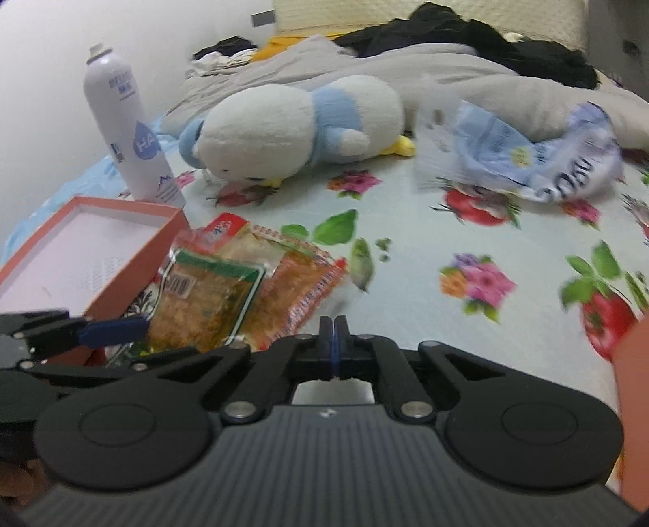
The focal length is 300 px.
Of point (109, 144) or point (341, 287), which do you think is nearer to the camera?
point (341, 287)

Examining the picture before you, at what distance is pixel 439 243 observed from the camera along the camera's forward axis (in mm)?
231

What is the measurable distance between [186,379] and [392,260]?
18.0cm

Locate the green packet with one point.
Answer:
(207, 300)

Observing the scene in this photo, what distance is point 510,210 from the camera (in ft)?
0.818

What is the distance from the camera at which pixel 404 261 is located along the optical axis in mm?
223

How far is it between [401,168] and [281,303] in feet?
0.738

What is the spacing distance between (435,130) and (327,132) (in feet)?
0.396

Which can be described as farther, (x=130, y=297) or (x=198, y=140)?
(x=198, y=140)

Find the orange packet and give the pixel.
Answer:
(300, 292)

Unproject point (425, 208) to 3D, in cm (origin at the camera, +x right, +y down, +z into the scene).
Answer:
(8.8, -3.9, 26.5)

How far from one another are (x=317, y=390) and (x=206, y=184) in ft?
1.013

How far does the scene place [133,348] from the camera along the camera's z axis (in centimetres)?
18.5

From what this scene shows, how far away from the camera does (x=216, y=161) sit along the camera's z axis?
278 millimetres

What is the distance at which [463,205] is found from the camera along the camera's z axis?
262 mm

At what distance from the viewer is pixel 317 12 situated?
1286mm

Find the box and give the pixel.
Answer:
(134, 260)

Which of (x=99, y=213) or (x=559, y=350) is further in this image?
(x=99, y=213)

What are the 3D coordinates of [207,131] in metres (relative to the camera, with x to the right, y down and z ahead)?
(-0.122, -0.120, 0.268)

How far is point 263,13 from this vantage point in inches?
56.03
